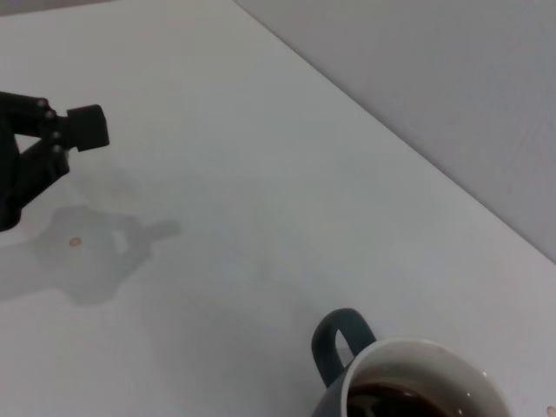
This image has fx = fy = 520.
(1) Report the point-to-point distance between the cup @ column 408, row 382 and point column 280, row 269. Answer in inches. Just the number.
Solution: 5
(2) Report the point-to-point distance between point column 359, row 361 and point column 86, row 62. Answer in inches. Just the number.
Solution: 16
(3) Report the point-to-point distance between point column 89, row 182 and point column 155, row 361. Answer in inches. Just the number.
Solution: 6
